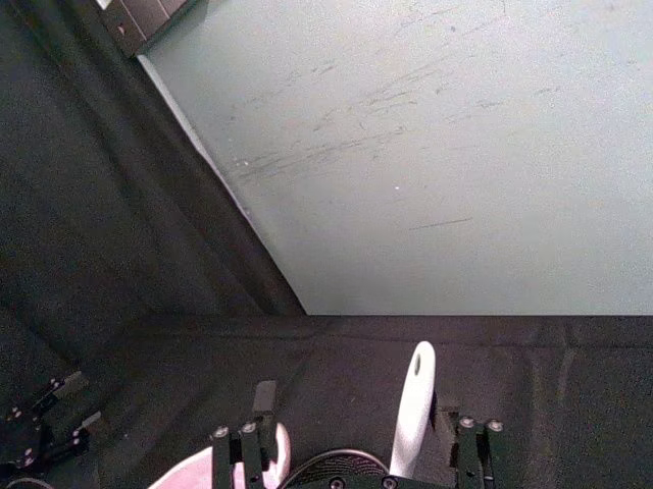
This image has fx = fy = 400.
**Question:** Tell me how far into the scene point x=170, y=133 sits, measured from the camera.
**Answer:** 0.879 m

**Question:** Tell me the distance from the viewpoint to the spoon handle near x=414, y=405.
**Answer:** 0.178 m

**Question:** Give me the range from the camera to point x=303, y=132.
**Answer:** 0.771 m

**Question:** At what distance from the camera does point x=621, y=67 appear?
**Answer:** 0.489 m

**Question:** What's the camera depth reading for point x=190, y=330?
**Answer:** 0.736 m

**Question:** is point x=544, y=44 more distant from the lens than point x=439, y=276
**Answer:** No

